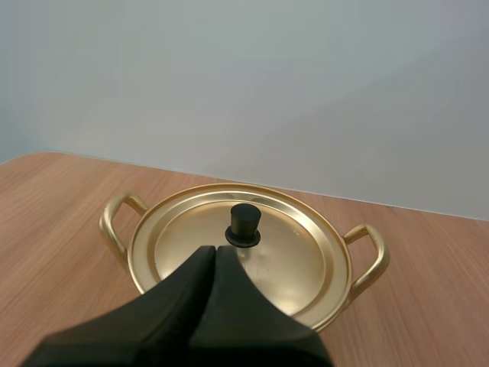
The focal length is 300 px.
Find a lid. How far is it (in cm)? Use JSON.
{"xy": [294, 259], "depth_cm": 21.8}
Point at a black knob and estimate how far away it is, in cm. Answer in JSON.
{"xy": [241, 233], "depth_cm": 21.8}
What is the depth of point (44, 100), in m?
0.411
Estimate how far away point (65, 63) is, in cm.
38.0
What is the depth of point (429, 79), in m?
0.354
